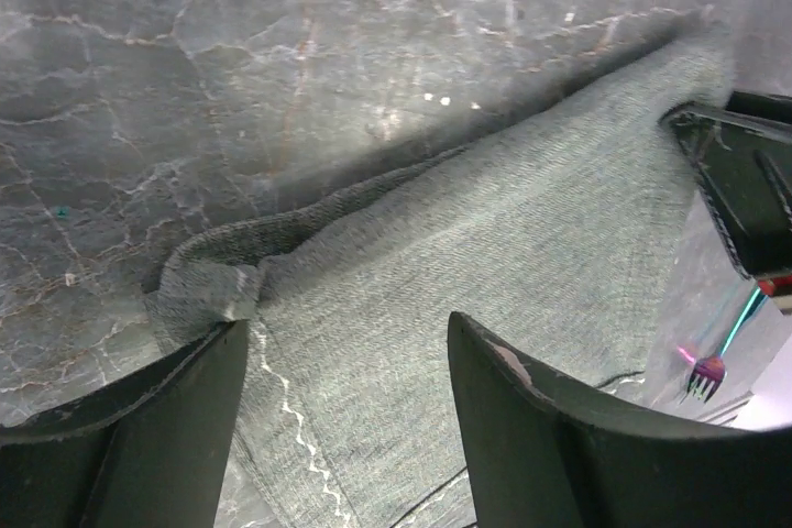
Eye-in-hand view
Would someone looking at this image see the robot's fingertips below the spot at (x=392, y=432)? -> No
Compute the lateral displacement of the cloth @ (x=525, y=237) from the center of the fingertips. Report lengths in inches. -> 3.0 inches right
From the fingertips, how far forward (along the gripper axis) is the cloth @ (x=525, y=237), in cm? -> About 5.6 centimetres
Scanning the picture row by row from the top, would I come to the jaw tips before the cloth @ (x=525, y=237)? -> No
